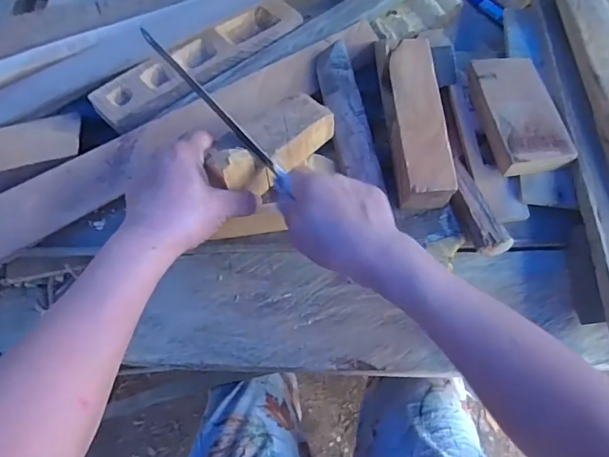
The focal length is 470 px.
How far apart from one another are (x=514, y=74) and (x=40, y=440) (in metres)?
0.534

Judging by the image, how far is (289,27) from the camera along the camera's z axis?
1.907ft

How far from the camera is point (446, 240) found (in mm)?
457

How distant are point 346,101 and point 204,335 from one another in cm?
28.1

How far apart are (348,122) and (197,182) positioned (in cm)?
19.1

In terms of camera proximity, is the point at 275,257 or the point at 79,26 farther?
the point at 79,26

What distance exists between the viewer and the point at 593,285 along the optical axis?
16.48 inches

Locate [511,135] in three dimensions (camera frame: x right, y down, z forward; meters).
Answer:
(0.217, -0.098, 0.467)

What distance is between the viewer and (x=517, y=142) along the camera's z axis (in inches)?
18.22

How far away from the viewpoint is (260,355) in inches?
17.80

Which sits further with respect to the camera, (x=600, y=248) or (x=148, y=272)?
(x=600, y=248)

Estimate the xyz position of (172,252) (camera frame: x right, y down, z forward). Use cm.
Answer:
(-9.4, 1.7, 34.9)

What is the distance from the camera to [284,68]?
1.780 ft

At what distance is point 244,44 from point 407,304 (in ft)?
1.318

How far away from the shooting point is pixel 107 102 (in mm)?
532

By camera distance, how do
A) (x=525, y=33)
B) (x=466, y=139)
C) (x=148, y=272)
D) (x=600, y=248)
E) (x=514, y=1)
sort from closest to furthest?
(x=148, y=272) < (x=600, y=248) < (x=466, y=139) < (x=525, y=33) < (x=514, y=1)

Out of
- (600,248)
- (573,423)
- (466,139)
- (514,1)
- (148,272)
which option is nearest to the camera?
(573,423)

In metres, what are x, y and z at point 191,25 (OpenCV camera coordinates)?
(-0.131, -0.240, 0.569)

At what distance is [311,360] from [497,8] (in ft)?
1.868

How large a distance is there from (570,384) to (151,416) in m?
0.988

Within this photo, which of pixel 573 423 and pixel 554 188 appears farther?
pixel 554 188

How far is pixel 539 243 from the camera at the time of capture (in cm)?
47.2

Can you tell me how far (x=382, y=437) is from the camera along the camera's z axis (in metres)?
0.516
